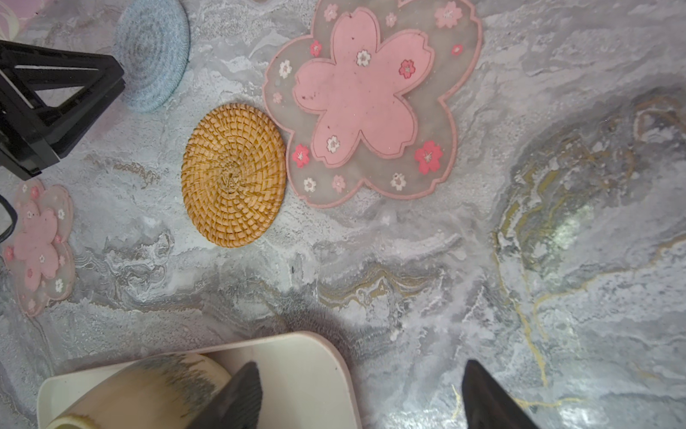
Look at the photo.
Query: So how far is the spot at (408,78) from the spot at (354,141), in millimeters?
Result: 51 millimeters
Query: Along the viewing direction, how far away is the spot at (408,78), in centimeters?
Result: 18.1 centimeters
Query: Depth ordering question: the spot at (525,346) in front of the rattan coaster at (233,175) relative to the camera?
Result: yes
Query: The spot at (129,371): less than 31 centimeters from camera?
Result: yes
